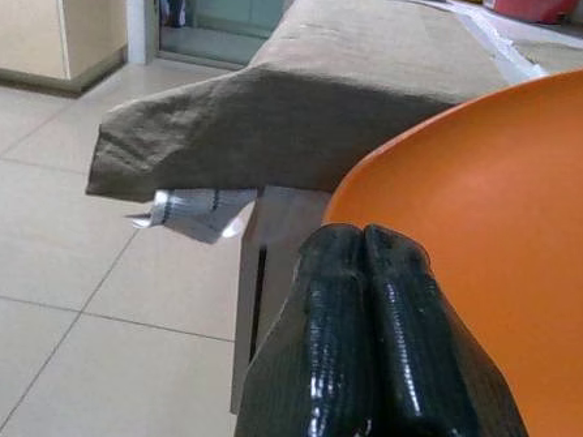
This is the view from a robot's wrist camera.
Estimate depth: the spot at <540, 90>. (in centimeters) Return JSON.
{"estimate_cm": 24.0}
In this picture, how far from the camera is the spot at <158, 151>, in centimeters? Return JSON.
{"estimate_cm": 36.3}
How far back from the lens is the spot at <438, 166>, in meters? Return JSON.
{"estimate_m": 0.238}
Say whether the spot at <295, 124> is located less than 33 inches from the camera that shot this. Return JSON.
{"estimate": true}
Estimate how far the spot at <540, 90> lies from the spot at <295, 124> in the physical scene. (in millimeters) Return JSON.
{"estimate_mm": 161}
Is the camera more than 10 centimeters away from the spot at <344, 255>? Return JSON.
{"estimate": false}
